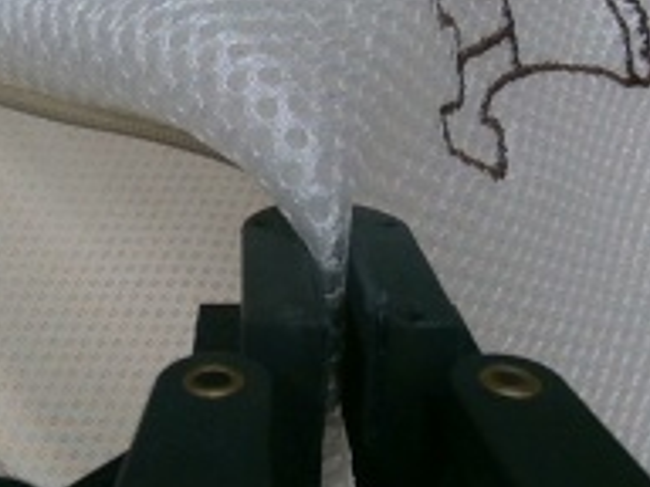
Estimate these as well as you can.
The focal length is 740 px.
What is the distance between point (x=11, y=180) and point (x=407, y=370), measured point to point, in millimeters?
Roughly 154 mm.
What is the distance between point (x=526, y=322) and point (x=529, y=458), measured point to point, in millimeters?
Roughly 132 mm.
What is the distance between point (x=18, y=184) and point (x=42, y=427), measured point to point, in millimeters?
Roughly 67 mm.
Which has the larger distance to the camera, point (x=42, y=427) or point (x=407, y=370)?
Point (x=42, y=427), by depth.
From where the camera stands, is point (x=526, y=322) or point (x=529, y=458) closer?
Pretty sure it's point (x=529, y=458).
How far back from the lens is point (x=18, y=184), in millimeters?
Depth: 197 mm.
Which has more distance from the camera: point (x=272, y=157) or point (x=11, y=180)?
It would be point (x=11, y=180).
